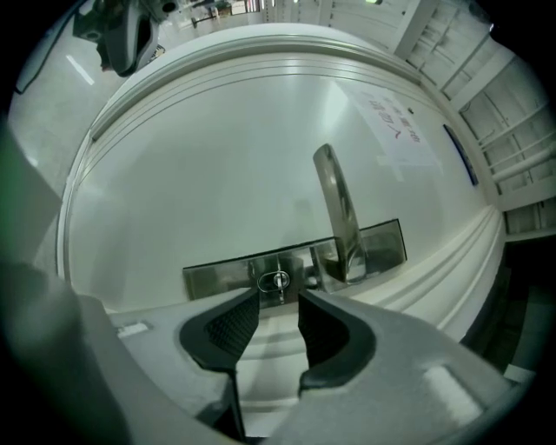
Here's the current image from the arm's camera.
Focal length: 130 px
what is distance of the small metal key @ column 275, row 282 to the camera 146 millimeters from the camera.
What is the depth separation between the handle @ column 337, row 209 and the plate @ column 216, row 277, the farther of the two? The plate @ column 216, row 277 is farther by 42 millimeters.
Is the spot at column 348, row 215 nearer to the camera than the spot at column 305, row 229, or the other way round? The spot at column 348, row 215 sits closer.
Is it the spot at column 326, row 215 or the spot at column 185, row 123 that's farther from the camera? I think the spot at column 185, row 123.
